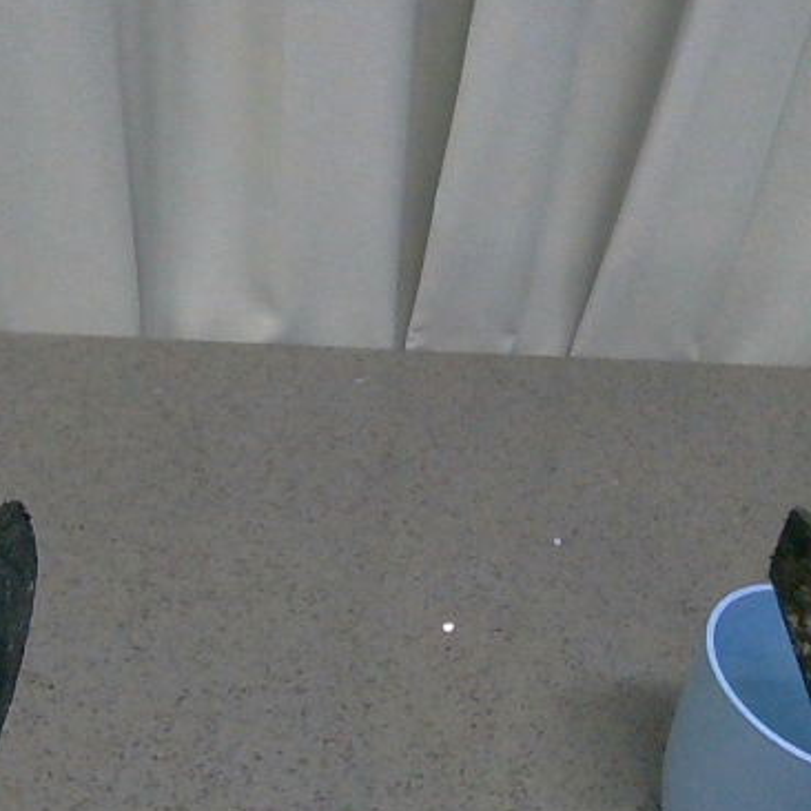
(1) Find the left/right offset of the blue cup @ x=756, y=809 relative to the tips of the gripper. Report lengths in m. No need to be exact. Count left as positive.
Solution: -0.15
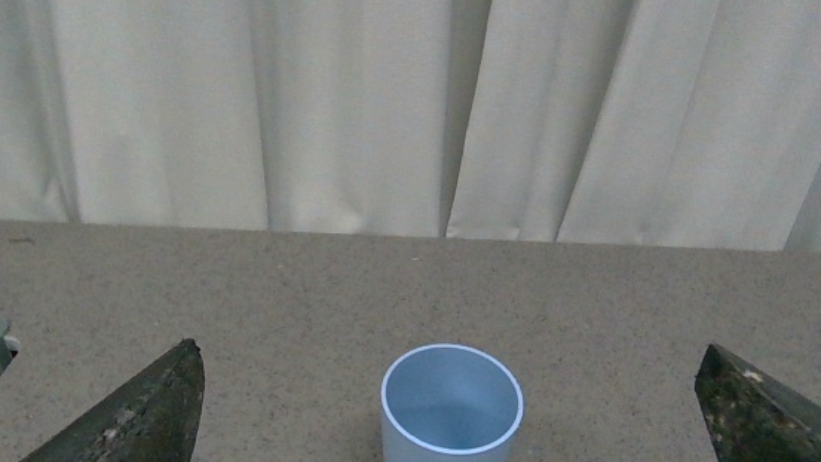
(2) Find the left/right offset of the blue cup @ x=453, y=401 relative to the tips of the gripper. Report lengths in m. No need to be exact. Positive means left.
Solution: -0.03
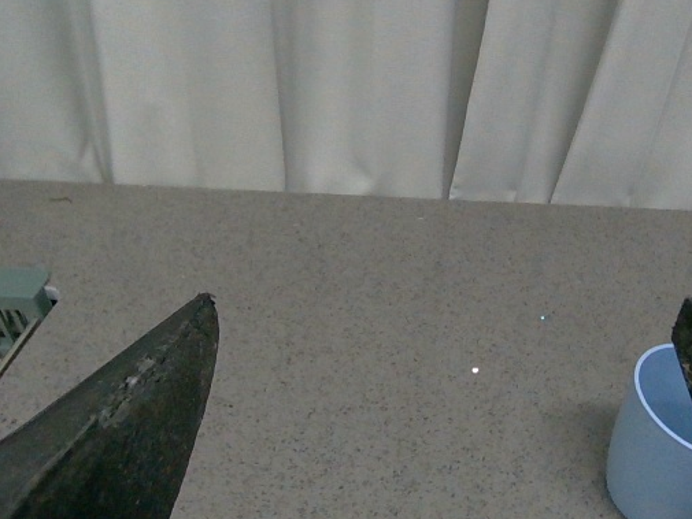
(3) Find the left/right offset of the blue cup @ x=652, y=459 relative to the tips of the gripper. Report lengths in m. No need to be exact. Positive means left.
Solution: -0.14
